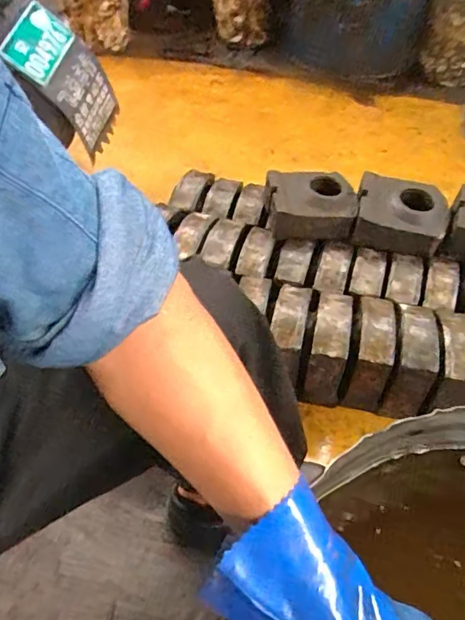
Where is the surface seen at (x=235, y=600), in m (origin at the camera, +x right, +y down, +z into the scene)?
(0.002, 0.179, 0.300)

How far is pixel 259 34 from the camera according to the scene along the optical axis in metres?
2.14

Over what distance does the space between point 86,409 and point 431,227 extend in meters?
0.84

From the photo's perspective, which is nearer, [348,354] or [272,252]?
[348,354]

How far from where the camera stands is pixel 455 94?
7.187 feet

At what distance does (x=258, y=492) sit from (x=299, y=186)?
865 millimetres

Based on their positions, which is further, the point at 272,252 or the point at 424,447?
the point at 272,252

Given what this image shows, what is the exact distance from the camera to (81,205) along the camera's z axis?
0.896 feet

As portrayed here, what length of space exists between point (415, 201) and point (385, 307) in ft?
0.97

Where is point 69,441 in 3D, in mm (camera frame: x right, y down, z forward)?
(-133, 108, 406)

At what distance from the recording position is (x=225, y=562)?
29.7 cm

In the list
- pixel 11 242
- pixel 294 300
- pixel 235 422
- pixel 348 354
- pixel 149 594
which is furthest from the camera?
pixel 294 300

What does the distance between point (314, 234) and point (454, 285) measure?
30.5cm

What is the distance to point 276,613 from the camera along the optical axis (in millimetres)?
292

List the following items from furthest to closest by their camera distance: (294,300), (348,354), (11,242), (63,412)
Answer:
(294,300), (348,354), (63,412), (11,242)

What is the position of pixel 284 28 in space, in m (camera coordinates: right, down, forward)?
(0.238, -1.276, 2.213)

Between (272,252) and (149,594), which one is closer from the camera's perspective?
(149,594)

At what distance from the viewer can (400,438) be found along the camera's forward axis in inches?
20.34

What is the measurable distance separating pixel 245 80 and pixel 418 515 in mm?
1960

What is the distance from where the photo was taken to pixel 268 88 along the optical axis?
200.3 cm

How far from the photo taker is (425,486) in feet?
1.75

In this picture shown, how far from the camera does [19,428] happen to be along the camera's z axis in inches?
15.46

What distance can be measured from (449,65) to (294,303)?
1.67 m
